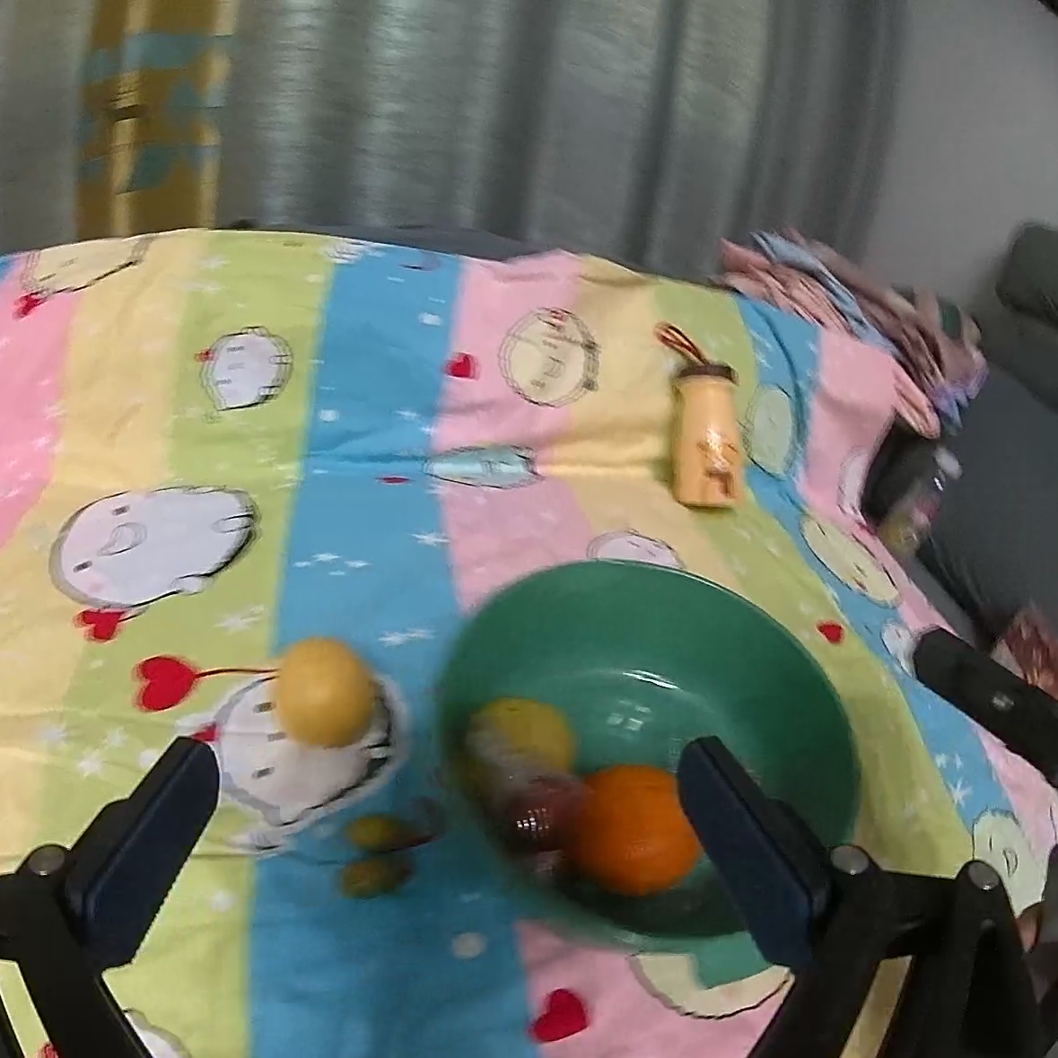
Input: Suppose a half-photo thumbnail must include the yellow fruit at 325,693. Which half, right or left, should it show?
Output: left
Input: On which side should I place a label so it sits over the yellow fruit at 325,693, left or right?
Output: left
